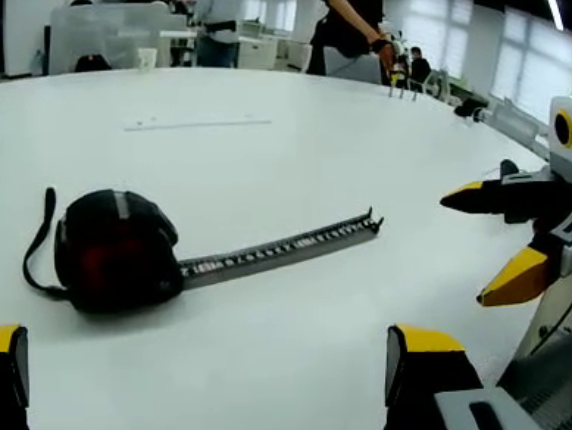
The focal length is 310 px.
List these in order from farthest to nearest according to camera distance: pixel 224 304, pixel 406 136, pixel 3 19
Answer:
pixel 3 19 → pixel 406 136 → pixel 224 304

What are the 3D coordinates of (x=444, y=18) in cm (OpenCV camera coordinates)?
(326.5, -349.0, 448.3)

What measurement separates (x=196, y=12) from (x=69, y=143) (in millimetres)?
2790

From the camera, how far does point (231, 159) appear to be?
1.451 feet

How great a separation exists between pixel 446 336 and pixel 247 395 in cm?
13.6

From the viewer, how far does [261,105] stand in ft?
2.367

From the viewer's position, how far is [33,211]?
0.834 ft

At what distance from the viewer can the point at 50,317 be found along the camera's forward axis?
0.572ft

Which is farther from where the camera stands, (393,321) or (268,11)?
(268,11)

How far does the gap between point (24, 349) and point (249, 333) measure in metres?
0.162

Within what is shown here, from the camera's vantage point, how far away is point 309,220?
1.171 feet

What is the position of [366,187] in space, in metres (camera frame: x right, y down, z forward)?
(0.123, -0.039, 0.458)

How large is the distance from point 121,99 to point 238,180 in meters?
0.430

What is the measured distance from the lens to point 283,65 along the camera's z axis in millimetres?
5578

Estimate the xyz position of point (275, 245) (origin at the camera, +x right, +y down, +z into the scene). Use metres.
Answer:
(-0.009, 0.028, 0.292)

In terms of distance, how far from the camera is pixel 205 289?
0.798 ft

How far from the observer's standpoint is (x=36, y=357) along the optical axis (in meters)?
0.146

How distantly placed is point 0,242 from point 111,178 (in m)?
0.163

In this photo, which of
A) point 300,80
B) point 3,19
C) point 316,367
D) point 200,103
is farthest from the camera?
point 3,19

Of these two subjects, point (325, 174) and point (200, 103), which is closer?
point (325, 174)

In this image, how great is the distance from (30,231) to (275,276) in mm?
246

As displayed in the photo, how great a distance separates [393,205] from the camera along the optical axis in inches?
16.94
